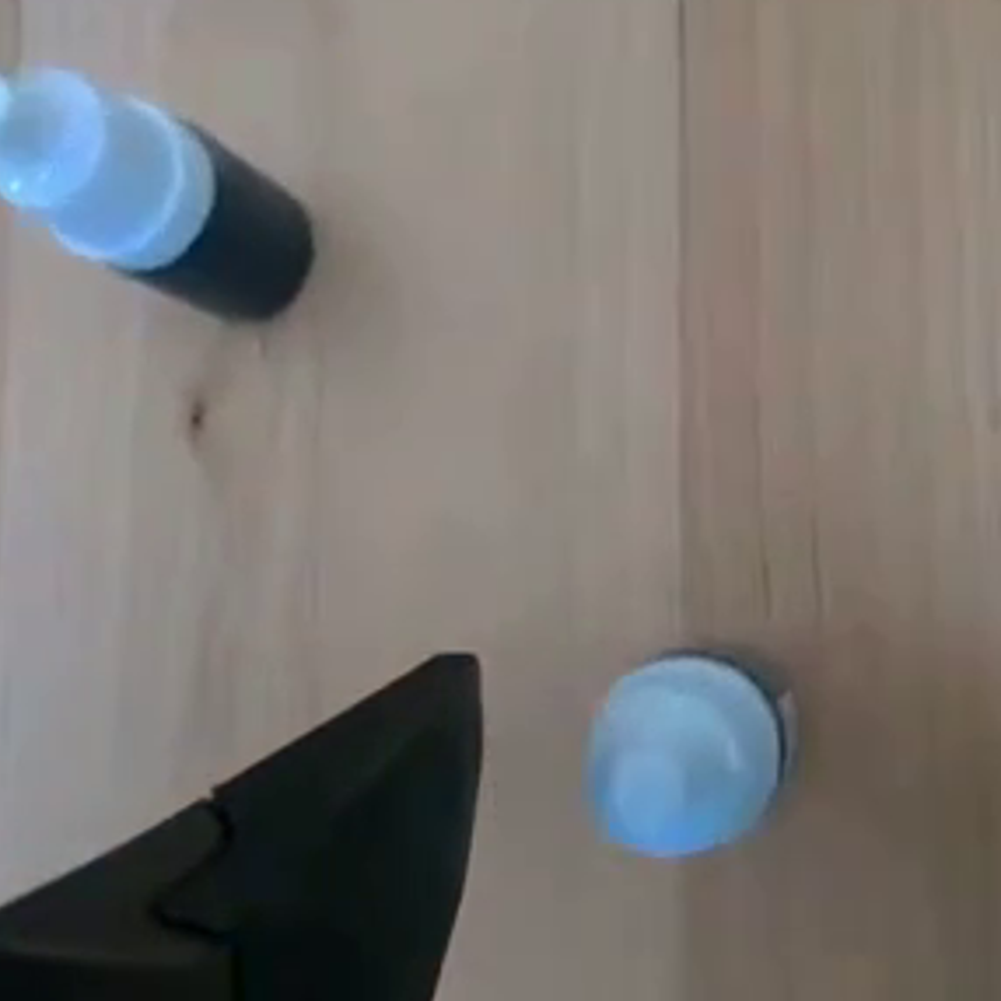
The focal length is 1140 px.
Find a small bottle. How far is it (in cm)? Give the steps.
Pixel: (155, 204)
Endpoints: (92, 262), (165, 115)
Span in pixels = √((165 - 92)² + (262 - 115)²) = 164 px
Real span ≈ 1.7 cm
Depth = focal length · real span / span in pixels = 1140 · 1.7 / 164 = 11.8 cm
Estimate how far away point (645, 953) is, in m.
0.14
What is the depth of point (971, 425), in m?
0.13
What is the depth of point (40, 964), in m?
0.04
